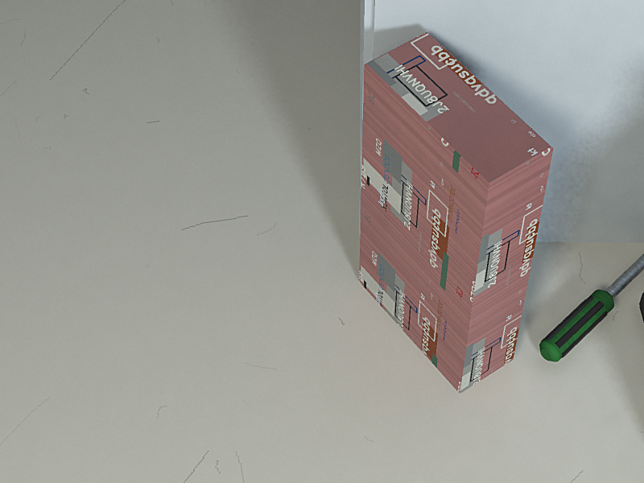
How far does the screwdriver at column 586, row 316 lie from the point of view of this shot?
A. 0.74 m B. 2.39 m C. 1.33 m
A

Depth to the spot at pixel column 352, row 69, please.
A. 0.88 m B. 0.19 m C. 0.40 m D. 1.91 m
A

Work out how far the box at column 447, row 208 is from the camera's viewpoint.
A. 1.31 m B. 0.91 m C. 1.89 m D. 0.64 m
D

